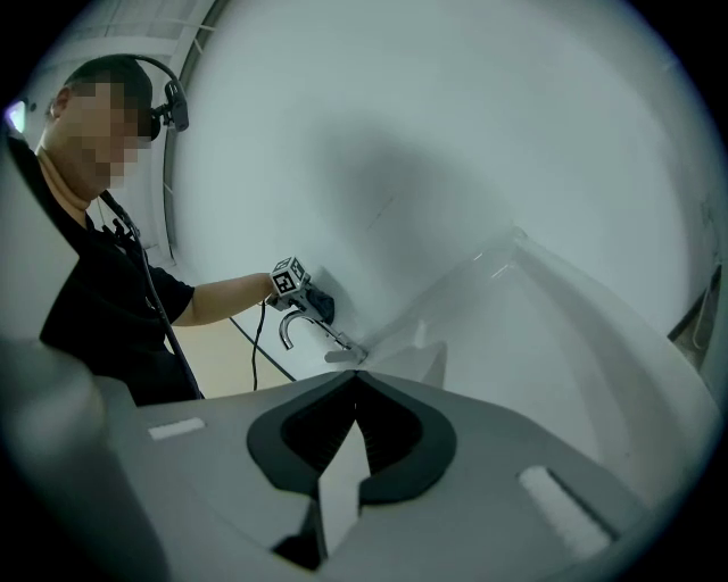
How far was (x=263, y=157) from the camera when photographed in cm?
42.2

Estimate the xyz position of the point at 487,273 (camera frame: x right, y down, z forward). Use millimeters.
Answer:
(249, -26, 296)

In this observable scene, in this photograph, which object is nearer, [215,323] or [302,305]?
[302,305]

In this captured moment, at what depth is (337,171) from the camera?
358mm

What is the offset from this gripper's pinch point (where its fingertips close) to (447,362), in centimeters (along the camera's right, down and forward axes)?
(13.9, 6.3, 12.9)

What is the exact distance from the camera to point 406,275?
39.7 cm

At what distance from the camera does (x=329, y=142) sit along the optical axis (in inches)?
13.11

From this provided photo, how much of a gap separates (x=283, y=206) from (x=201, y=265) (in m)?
1.121

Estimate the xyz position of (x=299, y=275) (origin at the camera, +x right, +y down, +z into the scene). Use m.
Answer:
(-0.167, -0.029, 0.447)

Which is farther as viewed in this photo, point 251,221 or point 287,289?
point 251,221

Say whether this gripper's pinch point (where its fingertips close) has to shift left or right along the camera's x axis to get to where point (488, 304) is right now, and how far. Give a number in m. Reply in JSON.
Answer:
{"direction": "right", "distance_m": 0.218}

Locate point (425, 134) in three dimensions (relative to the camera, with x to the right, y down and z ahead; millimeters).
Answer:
(123, -291, 253)

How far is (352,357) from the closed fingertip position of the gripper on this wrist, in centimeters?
38.5

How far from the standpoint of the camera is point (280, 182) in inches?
17.14

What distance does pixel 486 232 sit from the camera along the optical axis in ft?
0.930

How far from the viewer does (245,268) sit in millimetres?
713

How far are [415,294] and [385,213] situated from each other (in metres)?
0.204

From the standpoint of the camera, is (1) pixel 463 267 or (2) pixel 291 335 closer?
(1) pixel 463 267

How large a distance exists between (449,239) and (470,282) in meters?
0.100

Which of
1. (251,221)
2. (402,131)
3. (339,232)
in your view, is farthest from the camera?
(251,221)

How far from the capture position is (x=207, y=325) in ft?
3.266

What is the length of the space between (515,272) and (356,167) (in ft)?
1.236

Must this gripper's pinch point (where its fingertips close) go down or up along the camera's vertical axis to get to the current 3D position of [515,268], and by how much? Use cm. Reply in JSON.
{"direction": "up", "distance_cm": 8.3}

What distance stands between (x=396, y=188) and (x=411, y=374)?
41.3 centimetres

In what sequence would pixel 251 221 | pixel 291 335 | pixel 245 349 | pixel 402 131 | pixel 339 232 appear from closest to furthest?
1. pixel 402 131
2. pixel 339 232
3. pixel 251 221
4. pixel 291 335
5. pixel 245 349

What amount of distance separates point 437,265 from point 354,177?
0.270m

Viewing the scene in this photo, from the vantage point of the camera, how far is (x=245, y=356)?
996mm
